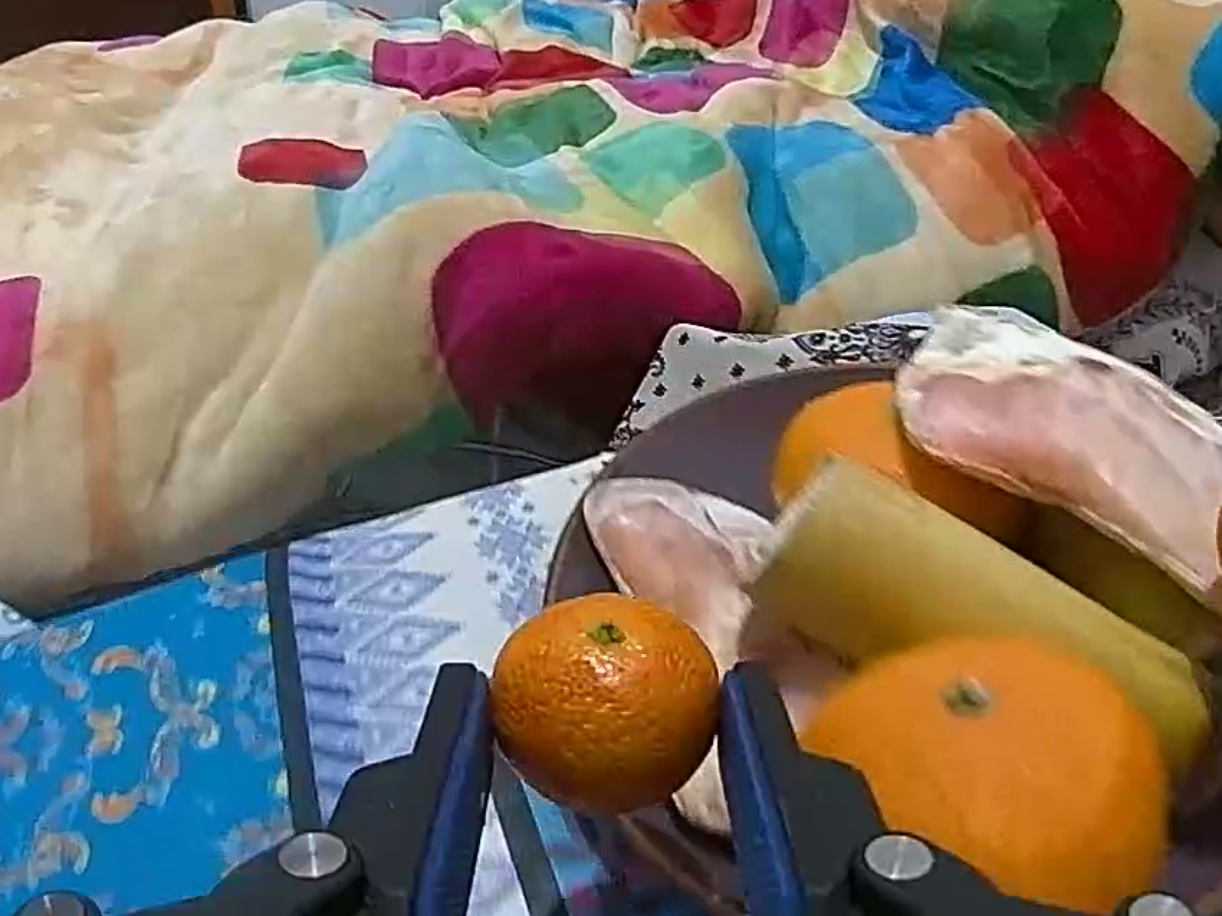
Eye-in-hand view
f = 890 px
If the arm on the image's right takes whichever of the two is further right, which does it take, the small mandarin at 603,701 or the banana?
the banana
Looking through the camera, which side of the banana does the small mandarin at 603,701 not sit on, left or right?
right
